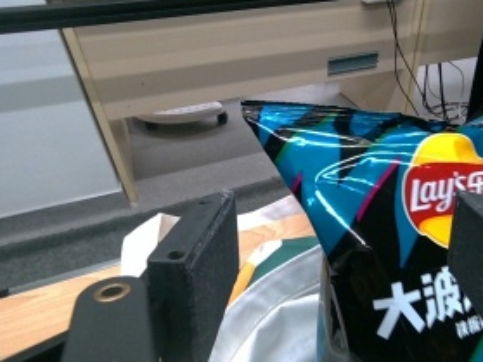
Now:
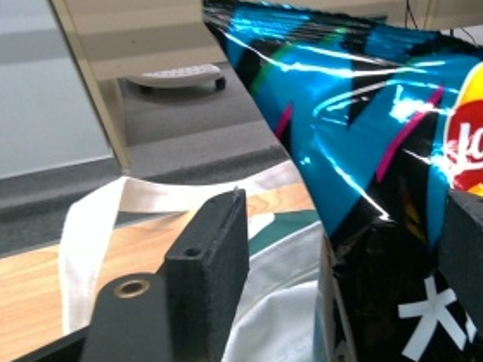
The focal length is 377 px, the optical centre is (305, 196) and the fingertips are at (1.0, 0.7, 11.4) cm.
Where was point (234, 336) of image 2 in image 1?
[254, 338]
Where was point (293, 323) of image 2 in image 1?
[300, 327]
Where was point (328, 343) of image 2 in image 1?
[328, 334]
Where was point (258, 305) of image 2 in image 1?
[272, 313]
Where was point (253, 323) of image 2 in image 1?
[268, 327]
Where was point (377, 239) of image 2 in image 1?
[358, 257]
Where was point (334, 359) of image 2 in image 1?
[333, 343]
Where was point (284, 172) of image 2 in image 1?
[288, 205]
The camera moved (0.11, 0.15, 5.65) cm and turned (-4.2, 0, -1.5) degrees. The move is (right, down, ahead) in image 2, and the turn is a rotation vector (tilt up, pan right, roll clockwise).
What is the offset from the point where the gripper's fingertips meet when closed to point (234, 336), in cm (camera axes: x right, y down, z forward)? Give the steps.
Same point in image 1: (254, 338)
Lens distortion: small
With the camera's turn undone = (254, 338) rotated by (4.2, 0, 1.5) degrees = (252, 306)
Disparity in y = 306 − 336 = -30 px
Pixels from centre = 306 − 196 = 110 px
Depth = (focal length × move down − pixels from centre × move ahead) / disparity = (377 × 0.15 − 110 × 5.65) / (-30) = (56.55 − 621.5) / (-30) = -564.95 / (-30) = 18.8 cm
Right of the camera = (x − centre x) × depth / focal length = (234 − 305) × 18.8 / 377 = -3.5 cm
Down from the camera = (y − centre y) × depth / focal length = (336 − 196) × 18.8 / 377 = 7.0 cm
Offset = (right, down, depth) − fingertips = (-3.5, 7.0, 18.8) − (1.0, 0.7, 11.4) = (-4.5, 6.3, 7.4) cm
If I closed now, would that point be between the fingertips? no
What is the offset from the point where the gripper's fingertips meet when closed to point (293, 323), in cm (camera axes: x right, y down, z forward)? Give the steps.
Same point in image 1: (300, 327)
Lens distortion: small
With the camera's turn undone = (300, 327) rotated by (4.2, 0, 1.5) degrees = (297, 297)
Disparity in y = 297 − 323 = -26 px
Pixels from centre = 297 − 196 = 101 px
Depth = (focal length × move down − pixels from centre × move ahead) / disparity = (377 × 0.15 − 101 × 5.65) / (-26) = (56.55 − 570.65) / (-26) = -514.1 / (-26) = 19.8 cm
Right of the camera = (x − centre x) × depth / focal length = (293 − 305) × 19.8 / 377 = -0.6 cm
Down from the camera = (y − centre y) × depth / focal length = (323 − 196) × 19.8 / 377 = 6.7 cm
Offset = (right, down, depth) − fingertips = (-0.6, 6.7, 19.8) − (1.0, 0.7, 11.4) = (-1.6, 6.0, 8.4) cm
If I closed now, would that point be between the fingertips? no
